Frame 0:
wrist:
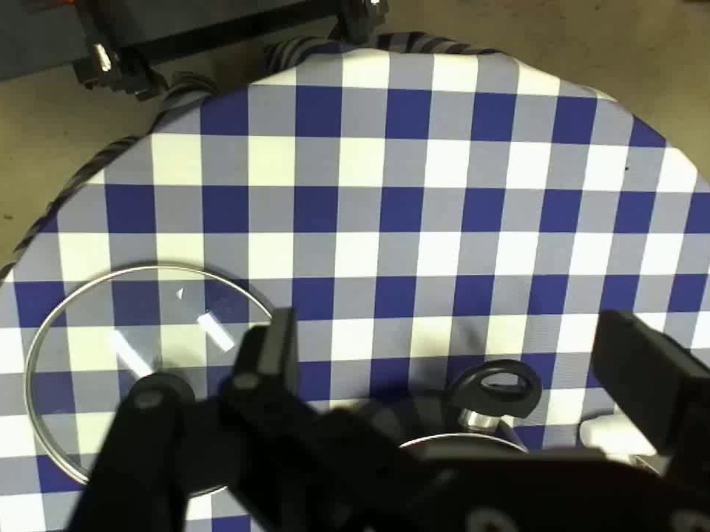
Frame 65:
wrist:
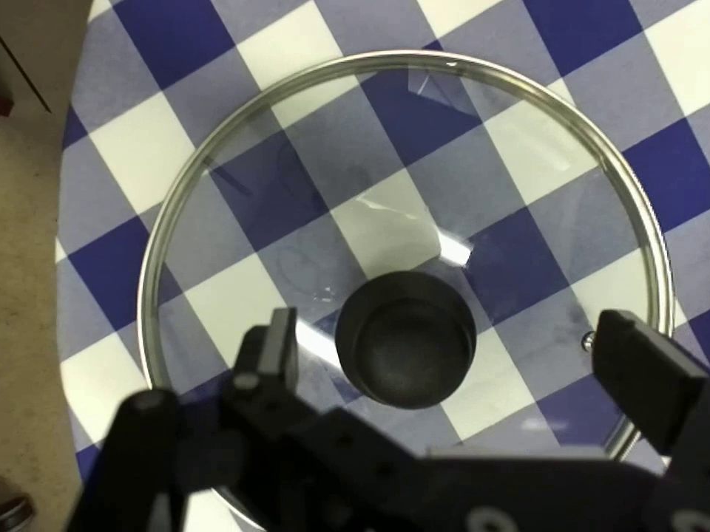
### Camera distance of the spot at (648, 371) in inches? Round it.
Around 5 in

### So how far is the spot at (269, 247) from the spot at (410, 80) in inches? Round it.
Around 4 in

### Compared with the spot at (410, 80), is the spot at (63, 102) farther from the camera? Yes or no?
Yes

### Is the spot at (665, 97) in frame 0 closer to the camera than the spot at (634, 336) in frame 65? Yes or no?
No

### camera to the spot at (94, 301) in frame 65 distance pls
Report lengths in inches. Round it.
Around 10 in

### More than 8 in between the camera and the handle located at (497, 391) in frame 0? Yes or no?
Yes

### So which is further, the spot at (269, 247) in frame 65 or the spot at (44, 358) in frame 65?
The spot at (44, 358) in frame 65

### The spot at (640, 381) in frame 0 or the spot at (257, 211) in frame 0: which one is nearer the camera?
The spot at (640, 381) in frame 0

